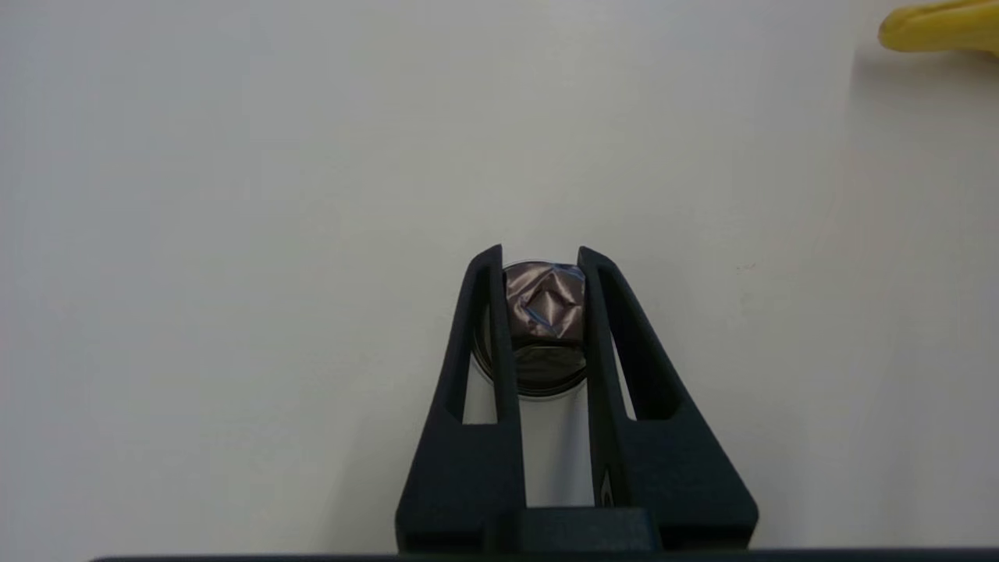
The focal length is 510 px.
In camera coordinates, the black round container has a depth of 10.6 cm.
